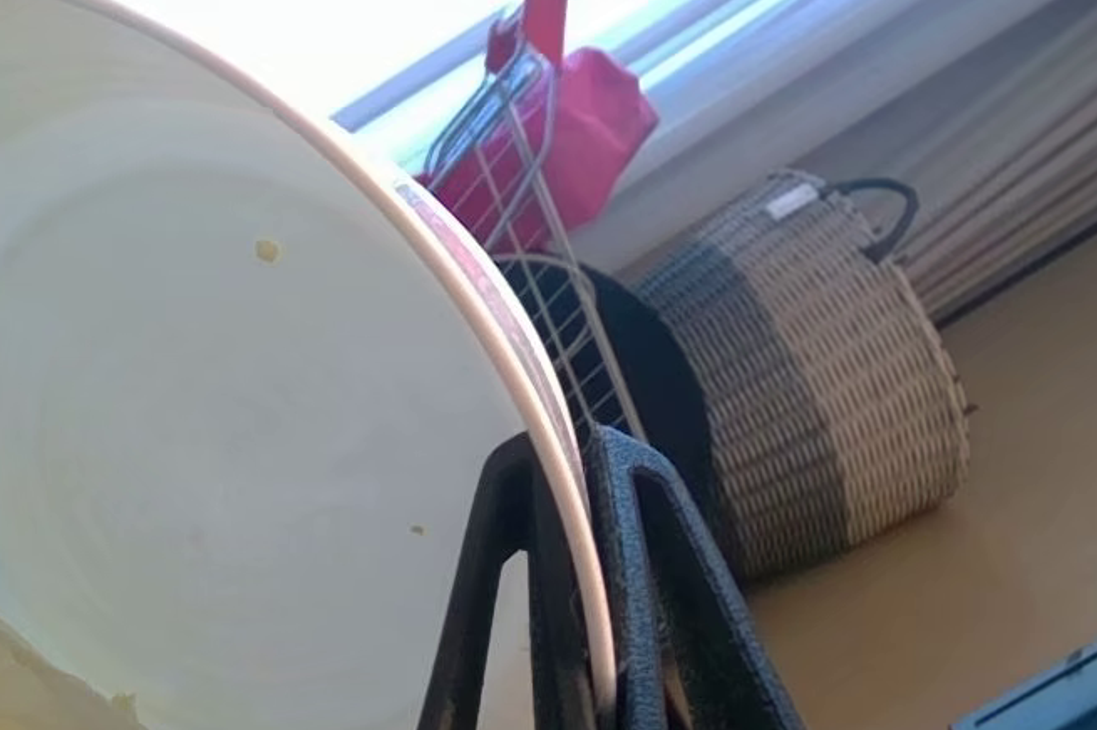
Query: Along the viewing direction, how far away is the woven basket at x=781, y=297?
Result: Close to 1104 millimetres.
Query: What's the physical length of the woven basket at x=781, y=297?
Result: Best guess, 396 millimetres.
Query: Edge to edge, how wide is the woven basket at x=781, y=297?
Result: I'd put it at 237 millimetres.
